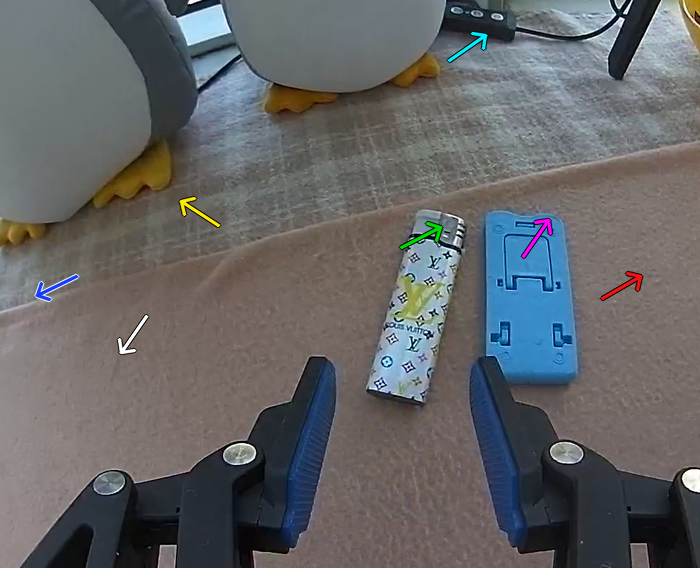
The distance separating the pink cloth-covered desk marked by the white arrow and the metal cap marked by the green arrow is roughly 15.8 cm.
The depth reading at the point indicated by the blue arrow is 21.8 cm.
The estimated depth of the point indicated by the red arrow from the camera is 17.1 cm.
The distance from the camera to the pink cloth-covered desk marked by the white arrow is 19.3 cm.
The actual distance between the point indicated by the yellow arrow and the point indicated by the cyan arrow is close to 21.8 cm.
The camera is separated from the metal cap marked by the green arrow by 18.6 cm.
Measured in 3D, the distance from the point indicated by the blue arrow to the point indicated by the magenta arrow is 27.8 cm.
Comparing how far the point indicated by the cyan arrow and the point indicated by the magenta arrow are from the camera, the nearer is the point indicated by the magenta arrow.
